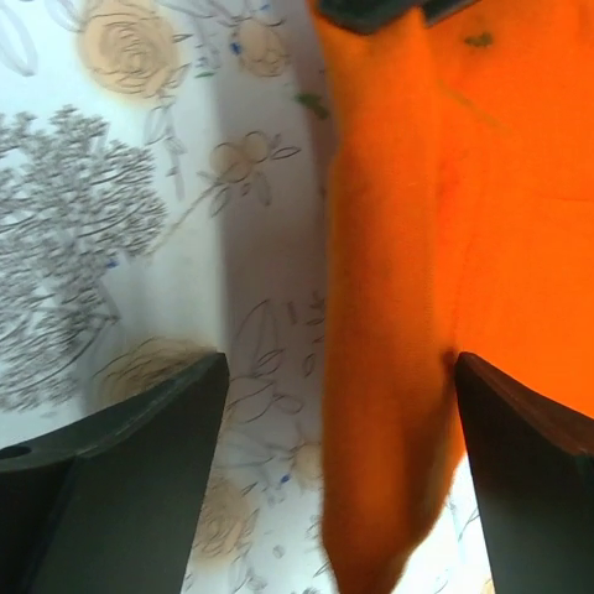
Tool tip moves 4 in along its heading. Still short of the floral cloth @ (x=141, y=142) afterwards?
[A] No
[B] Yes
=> [A] No
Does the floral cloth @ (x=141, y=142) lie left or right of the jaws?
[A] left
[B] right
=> [A] left
